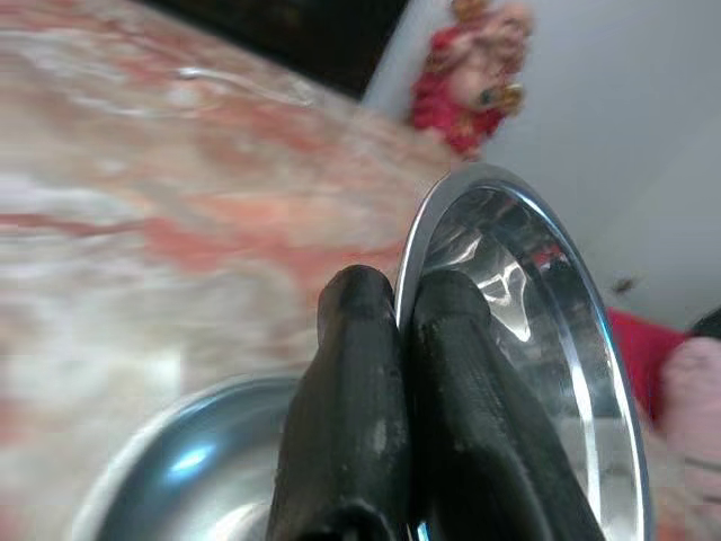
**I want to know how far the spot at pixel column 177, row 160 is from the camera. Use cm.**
about 37 cm

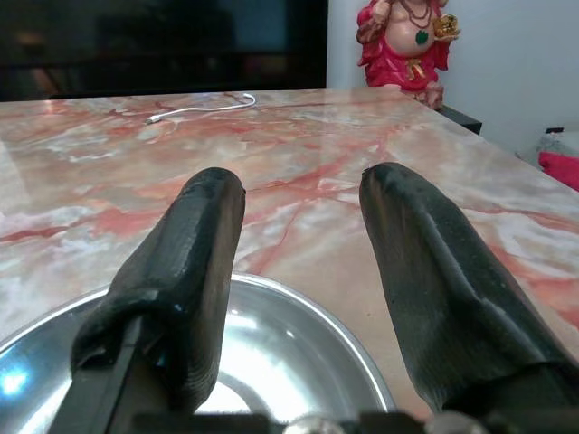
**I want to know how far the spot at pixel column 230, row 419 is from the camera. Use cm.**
about 5 cm

